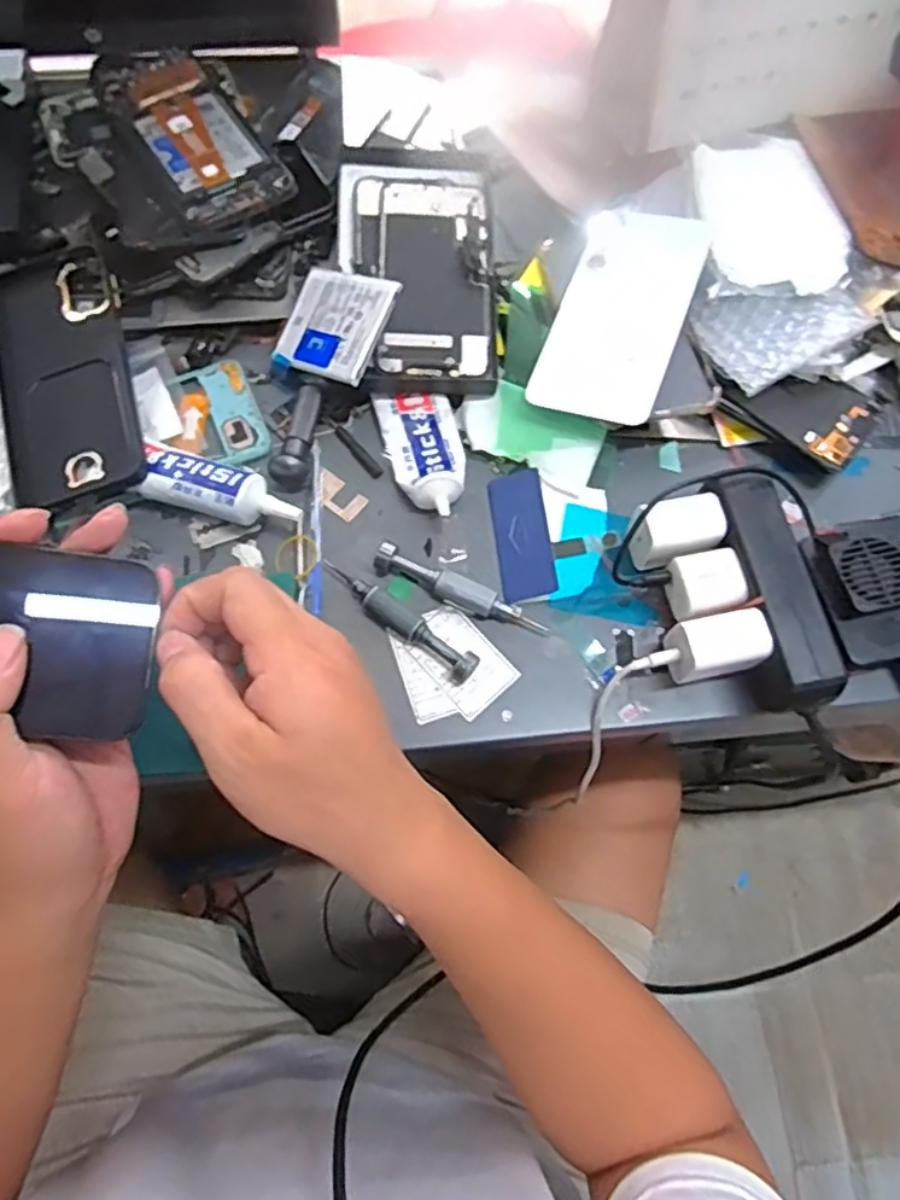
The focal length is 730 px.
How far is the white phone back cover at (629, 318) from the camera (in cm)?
45.7
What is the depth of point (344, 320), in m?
0.441
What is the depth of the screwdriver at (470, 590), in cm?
42.0
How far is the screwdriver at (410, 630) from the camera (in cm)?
41.4
